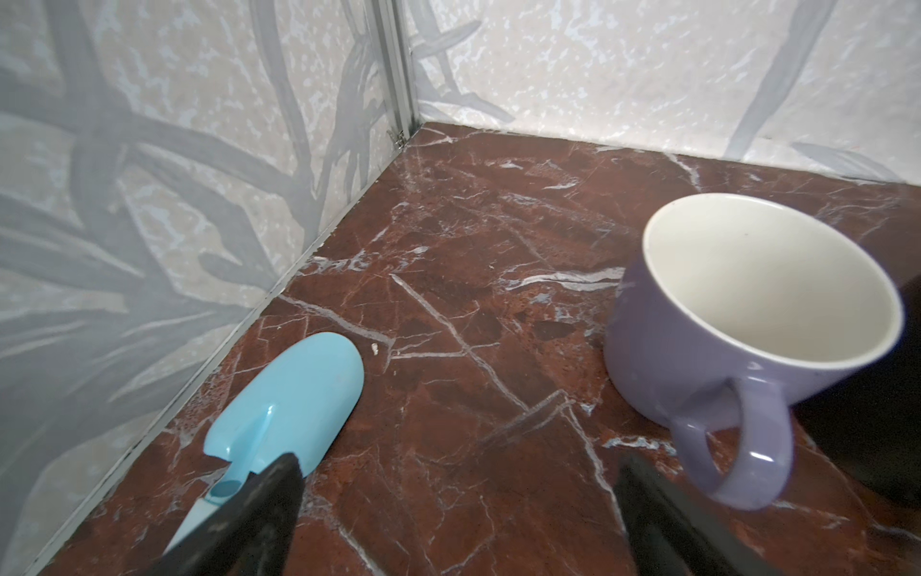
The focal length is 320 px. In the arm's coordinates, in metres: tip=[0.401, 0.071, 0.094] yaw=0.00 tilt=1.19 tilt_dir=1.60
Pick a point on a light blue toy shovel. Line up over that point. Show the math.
Light blue toy shovel: pixel (293, 399)
Spot straight below the gripper: (468, 522)
Offset right in the picture ≈ -0.097 m
Offset up in the picture ≈ 0.054 m
Picture right, in the arm's axes = (cos(yaw), sin(yaw)) = (cos(0.00), sin(0.00)) = (1.000, 0.000)
Picture up, in the arm's axes = (-sin(yaw), cos(yaw)) = (0.000, 1.000)
Move = offset right · picture right + offset up · picture up = -0.097 · (1.000, 0.000) + 0.054 · (0.000, 1.000) = (-0.097, 0.054) m
Goal = tip + move = (0.401, 0.071) + (-0.097, 0.054) = (0.304, 0.125) m
Distance to move = √((-0.097)² + 0.054²) = 0.111 m
Lined up already (within 0.02 m)? 0.111 ≥ 0.02, so no
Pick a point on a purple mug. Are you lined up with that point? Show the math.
Purple mug: pixel (737, 320)
Spot straight below the gripper: (468, 522)
Offset right in the picture ≈ 0.157 m
Offset up in the picture ≈ 0.082 m
Picture right, in the arm's axes = (cos(yaw), sin(yaw)) = (cos(0.00), sin(0.00)) = (1.000, 0.000)
Picture up, in the arm's axes = (-sin(yaw), cos(yaw)) = (0.000, 1.000)
Move = offset right · picture right + offset up · picture up = 0.157 · (1.000, 0.000) + 0.082 · (0.000, 1.000) = (0.157, 0.082) m
Goal = tip + move = (0.401, 0.071) + (0.157, 0.082) = (0.558, 0.153) m
Distance to move = √(0.157² + 0.082²) = 0.177 m
Lined up (within 0.02 m)? 0.177 ≥ 0.02, so no
